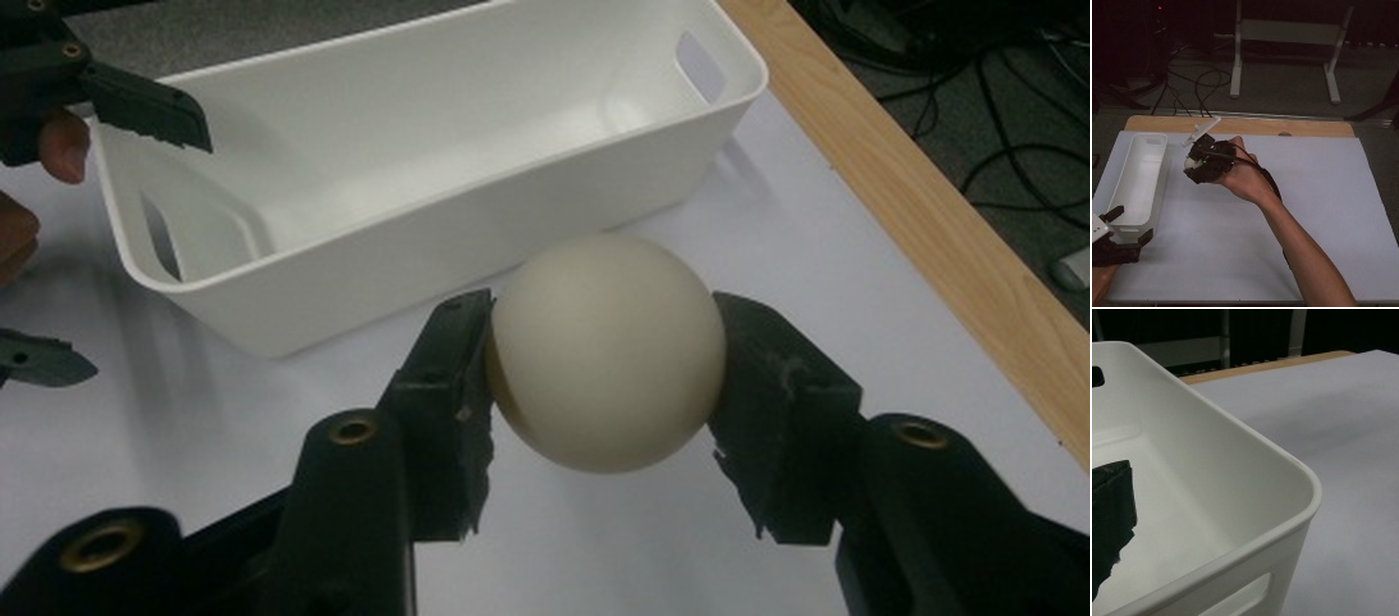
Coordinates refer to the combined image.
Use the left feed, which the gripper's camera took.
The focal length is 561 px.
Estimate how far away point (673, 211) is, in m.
0.338
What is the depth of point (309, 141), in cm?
27.8
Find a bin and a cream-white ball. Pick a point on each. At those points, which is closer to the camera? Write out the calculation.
Bin: pixel (425, 141), depth ≈ 31.8 cm
Cream-white ball: pixel (604, 352), depth ≈ 8.0 cm
Compare the depths: 8.0 < 31.8
Closer to the camera: cream-white ball
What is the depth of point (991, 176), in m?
1.249
